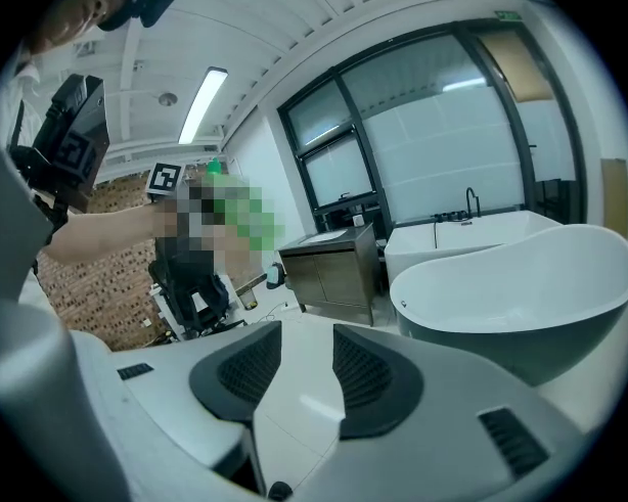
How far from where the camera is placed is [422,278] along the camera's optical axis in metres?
0.782

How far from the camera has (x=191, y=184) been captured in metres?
0.221

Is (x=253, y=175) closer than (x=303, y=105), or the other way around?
(x=303, y=105)

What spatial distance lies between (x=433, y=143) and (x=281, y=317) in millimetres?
2354

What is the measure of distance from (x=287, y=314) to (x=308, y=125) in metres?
2.368

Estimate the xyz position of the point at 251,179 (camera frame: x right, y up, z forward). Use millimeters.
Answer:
(-971, 1117, 2162)

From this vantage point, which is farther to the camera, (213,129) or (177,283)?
(213,129)

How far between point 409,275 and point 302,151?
186.4 centimetres

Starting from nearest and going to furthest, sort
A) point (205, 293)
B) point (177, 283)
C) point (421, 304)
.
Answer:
point (421, 304) < point (177, 283) < point (205, 293)

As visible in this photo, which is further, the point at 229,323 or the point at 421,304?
the point at 229,323

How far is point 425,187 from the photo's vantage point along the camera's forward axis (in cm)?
130.2

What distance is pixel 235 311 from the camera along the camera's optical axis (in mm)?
1974

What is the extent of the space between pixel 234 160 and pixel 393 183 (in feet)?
8.043

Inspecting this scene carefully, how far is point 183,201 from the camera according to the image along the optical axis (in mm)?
219

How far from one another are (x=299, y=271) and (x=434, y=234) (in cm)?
131.1

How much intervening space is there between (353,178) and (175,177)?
1.766 m

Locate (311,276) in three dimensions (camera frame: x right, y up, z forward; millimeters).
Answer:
(-21, -215, 1283)

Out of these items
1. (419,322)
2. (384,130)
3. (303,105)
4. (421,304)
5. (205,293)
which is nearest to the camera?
(419,322)

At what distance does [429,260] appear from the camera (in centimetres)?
83.0

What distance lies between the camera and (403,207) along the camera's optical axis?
1511 millimetres

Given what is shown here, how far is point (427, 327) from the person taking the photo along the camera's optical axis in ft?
1.412

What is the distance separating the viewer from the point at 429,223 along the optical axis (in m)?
1.353

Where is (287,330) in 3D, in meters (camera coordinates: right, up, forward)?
(-0.242, -0.758, 1.358)
